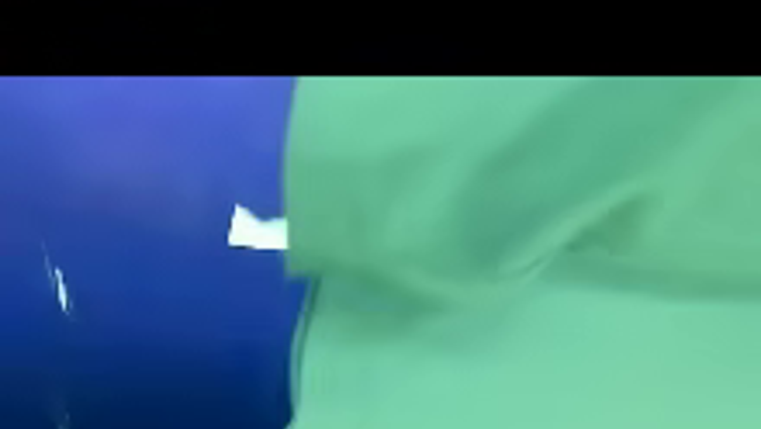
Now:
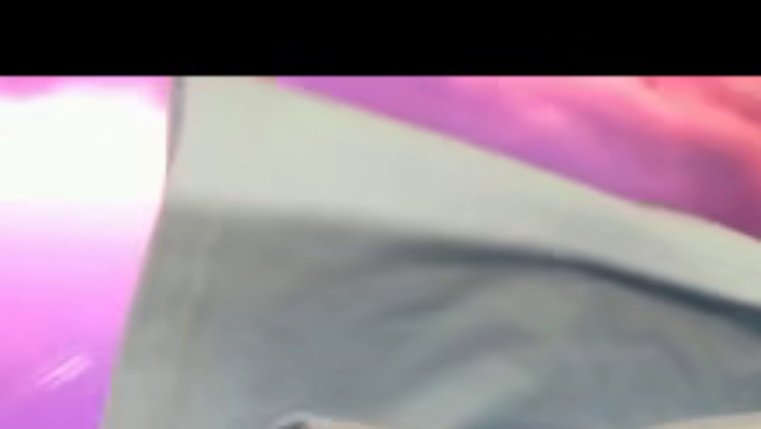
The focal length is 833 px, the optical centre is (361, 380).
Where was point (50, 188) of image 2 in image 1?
out of view
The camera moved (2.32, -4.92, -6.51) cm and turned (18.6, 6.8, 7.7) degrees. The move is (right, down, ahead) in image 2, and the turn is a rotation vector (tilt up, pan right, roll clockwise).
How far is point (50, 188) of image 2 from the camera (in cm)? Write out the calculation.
Same point in image 1: out of view, so can't triangulate
Estimated depth: about 21.1 cm
